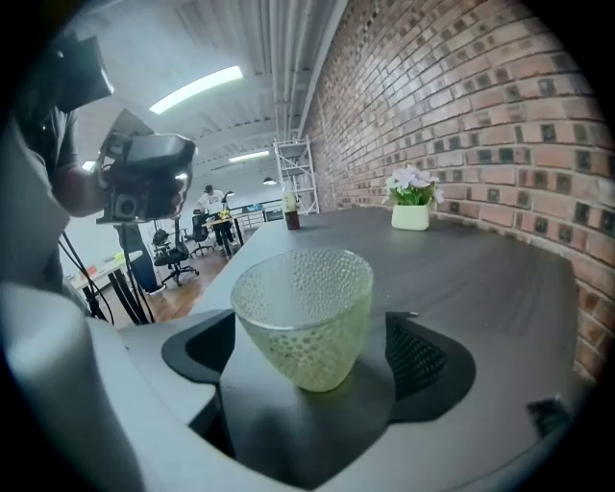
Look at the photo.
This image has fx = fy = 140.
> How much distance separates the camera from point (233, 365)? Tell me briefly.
Relative to the camera, point (233, 365) sits at a depth of 4.4 in.
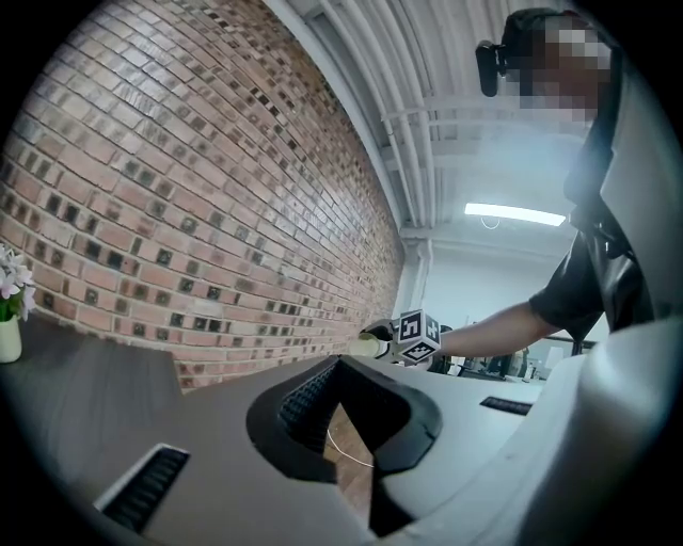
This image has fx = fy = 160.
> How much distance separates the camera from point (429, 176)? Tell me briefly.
Relative to the camera, point (429, 176) sits at a depth of 55.4 in.
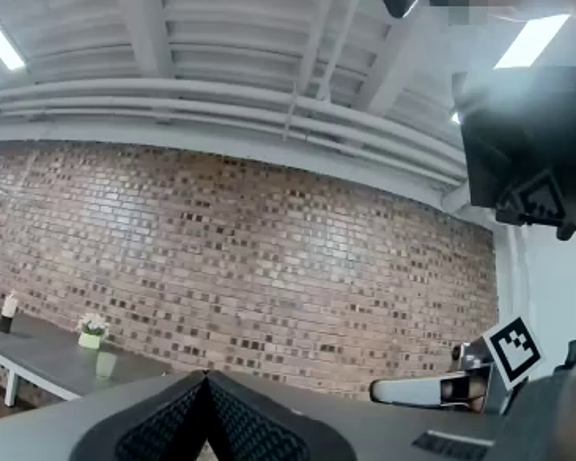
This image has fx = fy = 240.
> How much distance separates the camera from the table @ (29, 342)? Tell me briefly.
Relative to the camera, the table @ (29, 342) sits at a depth of 23.3 in.
